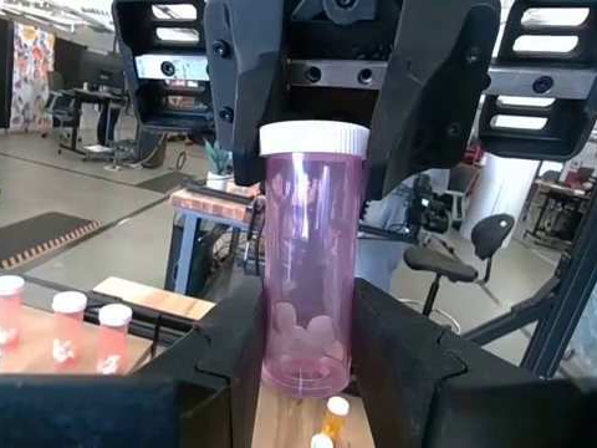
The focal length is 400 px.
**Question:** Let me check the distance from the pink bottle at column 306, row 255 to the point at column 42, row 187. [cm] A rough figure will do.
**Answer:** 470 centimetres

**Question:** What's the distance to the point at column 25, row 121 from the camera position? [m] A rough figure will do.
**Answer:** 5.23 metres

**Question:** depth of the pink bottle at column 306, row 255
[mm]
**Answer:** 96 millimetres

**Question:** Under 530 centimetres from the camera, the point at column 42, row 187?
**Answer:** Yep

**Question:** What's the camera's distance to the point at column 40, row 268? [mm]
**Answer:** 2468 millimetres

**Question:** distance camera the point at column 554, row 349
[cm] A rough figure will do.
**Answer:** 60 centimetres

